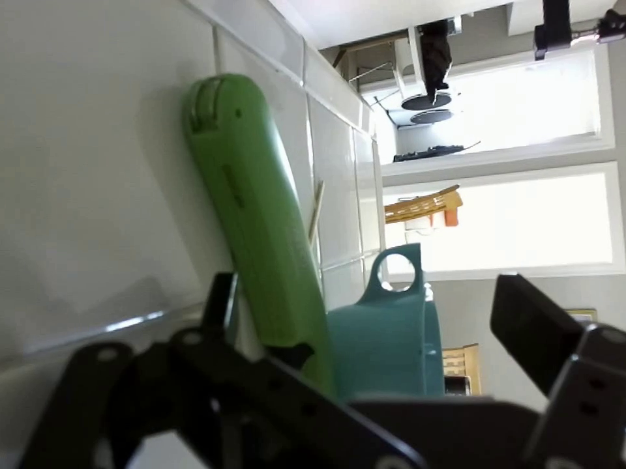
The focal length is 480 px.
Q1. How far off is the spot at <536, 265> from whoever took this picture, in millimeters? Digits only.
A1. 4792

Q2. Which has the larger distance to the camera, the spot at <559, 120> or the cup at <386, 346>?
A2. spot at <559, 120>

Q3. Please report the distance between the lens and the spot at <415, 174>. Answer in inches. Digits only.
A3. 210.2

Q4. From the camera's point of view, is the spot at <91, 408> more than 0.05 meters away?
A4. Yep.

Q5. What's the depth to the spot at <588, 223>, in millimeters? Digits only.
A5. 4611

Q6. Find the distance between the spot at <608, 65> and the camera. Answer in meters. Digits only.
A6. 4.519

